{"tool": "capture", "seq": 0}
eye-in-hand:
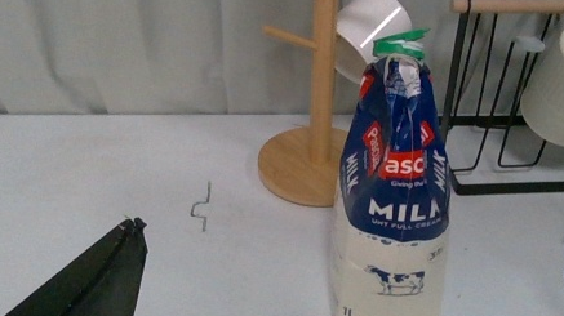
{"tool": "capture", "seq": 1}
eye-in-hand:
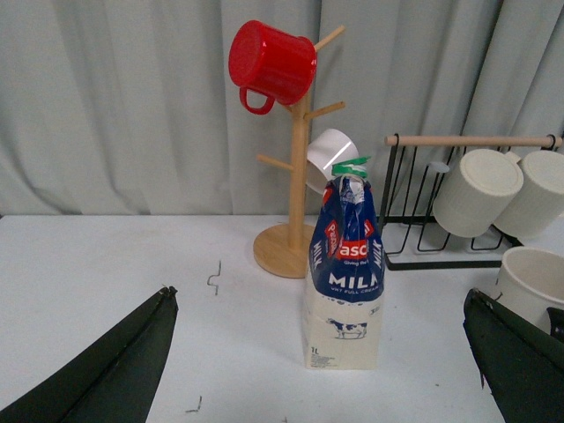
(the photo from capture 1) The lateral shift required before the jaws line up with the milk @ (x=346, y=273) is 4.4 cm to the right.
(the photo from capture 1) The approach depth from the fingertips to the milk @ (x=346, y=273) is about 14.6 cm.
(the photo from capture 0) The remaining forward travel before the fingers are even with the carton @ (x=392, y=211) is 14.6 cm.
